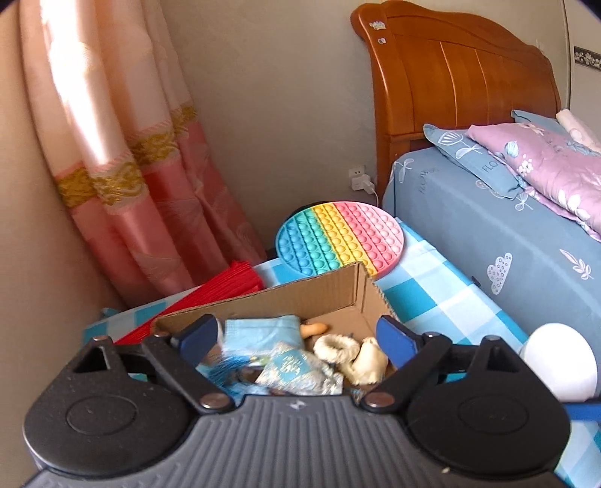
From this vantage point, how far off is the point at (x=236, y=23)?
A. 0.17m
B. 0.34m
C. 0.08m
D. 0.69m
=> D
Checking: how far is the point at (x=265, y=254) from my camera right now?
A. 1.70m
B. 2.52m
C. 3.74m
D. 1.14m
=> D
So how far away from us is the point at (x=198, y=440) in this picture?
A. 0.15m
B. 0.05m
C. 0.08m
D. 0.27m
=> B
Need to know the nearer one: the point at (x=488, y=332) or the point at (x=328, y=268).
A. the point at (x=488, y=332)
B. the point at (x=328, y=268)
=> A
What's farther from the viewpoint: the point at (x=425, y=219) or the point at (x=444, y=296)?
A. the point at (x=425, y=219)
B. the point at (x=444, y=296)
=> A
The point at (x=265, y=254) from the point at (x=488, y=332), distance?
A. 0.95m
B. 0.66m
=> A
